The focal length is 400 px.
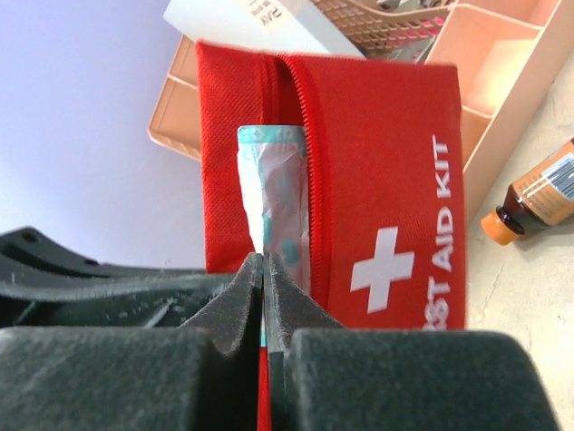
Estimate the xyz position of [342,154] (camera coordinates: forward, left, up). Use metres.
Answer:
(0.134, -0.018, 0.020)

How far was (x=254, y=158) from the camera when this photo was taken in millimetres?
138

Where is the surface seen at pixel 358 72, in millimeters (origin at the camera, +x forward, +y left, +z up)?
(140, -25, 50)

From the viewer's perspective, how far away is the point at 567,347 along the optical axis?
0.953 feet

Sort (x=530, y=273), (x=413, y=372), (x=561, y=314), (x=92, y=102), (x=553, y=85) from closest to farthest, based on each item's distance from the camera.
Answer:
(x=413, y=372) < (x=561, y=314) < (x=530, y=273) < (x=553, y=85) < (x=92, y=102)

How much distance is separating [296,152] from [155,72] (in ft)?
1.756

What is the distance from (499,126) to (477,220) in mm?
87

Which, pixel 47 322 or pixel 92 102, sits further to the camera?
pixel 92 102

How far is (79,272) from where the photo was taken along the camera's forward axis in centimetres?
17.1

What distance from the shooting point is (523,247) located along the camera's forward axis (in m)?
0.338

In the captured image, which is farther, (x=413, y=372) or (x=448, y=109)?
(x=448, y=109)

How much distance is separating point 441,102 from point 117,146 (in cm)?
50.6

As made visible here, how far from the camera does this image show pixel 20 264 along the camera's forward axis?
0.156 metres

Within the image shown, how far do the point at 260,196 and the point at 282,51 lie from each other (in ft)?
1.006

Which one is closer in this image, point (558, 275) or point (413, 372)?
point (413, 372)

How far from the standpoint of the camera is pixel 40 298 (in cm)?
14.3

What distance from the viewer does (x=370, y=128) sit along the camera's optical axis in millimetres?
140

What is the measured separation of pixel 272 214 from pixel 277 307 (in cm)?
5.5

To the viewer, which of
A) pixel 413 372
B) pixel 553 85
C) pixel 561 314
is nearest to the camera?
pixel 413 372

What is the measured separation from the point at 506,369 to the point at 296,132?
11.6 cm

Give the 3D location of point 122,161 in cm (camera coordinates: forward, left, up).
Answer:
(55.9, 23.8, 7.7)

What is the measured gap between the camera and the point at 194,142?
56.7cm

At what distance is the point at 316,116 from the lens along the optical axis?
129 mm
